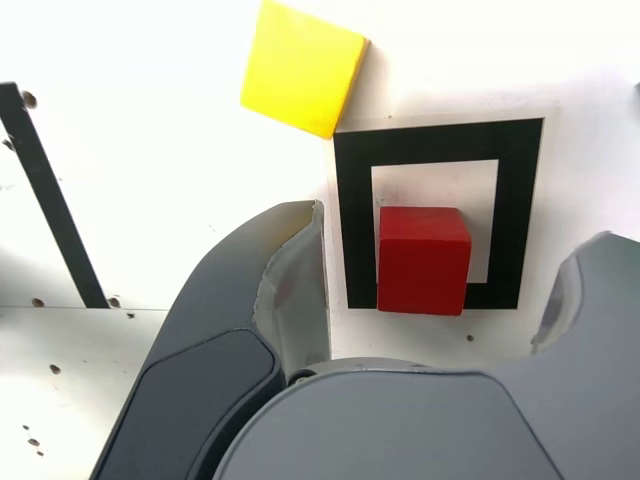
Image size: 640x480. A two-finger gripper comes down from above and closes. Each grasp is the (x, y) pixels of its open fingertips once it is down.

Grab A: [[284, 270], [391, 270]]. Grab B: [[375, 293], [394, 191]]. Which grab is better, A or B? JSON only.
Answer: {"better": "B", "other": "finger_hits_object"}

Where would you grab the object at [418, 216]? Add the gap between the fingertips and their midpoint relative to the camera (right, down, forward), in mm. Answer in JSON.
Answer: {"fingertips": [[359, 248], [479, 249]], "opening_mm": 61, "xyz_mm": [53, 5, 204]}

